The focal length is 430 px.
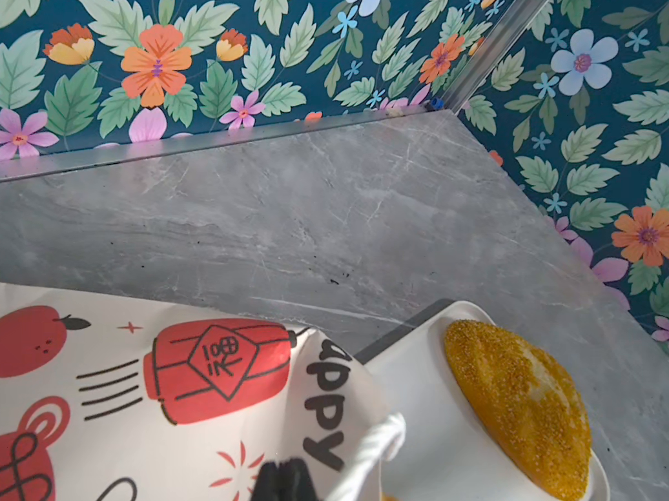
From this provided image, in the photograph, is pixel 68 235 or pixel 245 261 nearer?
pixel 68 235

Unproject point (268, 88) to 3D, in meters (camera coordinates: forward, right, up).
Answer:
(0.520, -0.084, 0.186)

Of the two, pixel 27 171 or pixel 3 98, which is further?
pixel 27 171

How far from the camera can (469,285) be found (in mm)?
556

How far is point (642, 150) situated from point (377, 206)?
17.04 inches

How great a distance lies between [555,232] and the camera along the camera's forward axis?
735 millimetres

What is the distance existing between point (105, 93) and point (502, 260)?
52.4cm

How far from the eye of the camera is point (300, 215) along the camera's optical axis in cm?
48.4

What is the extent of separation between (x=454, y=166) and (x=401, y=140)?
0.10 meters

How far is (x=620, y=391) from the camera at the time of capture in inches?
22.96

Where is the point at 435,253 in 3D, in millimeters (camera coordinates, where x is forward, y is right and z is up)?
(558, 122, -2)

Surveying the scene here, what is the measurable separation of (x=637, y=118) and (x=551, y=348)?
36.5 cm

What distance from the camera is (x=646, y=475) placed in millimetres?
520

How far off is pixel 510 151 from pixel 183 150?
606 mm

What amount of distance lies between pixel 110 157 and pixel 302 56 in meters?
0.25

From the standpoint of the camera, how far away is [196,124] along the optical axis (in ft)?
1.60

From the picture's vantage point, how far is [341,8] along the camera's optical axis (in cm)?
49.6

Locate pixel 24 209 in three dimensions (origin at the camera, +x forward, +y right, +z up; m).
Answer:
(0.335, -0.260, 0.033)

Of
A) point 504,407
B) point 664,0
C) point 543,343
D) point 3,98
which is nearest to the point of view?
point 3,98

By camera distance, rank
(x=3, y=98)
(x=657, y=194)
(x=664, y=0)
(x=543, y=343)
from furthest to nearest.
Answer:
1. (x=657, y=194)
2. (x=664, y=0)
3. (x=543, y=343)
4. (x=3, y=98)

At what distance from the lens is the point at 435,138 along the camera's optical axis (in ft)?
2.37

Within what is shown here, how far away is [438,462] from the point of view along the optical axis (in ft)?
1.29

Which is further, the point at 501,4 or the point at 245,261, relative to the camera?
the point at 501,4
